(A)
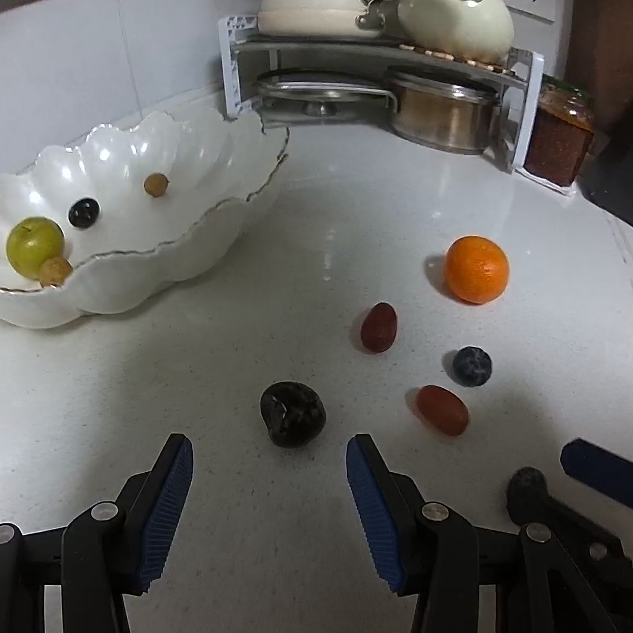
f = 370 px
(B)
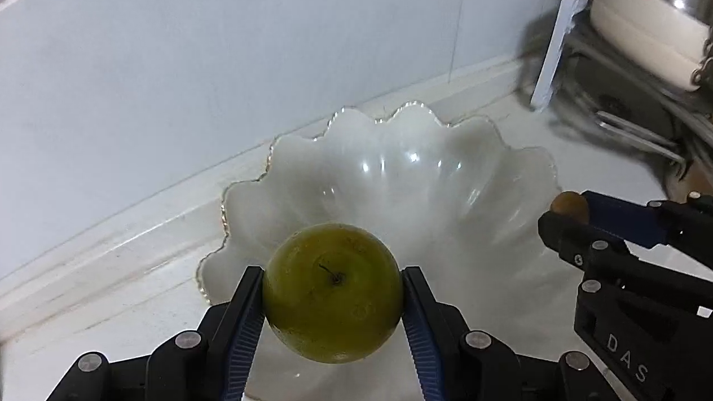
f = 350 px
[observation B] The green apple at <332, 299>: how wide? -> 4.3 cm.
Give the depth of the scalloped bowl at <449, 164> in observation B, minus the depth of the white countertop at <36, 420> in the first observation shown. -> 12.0 cm.
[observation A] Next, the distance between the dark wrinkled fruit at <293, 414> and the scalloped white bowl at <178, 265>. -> 9.9 cm.
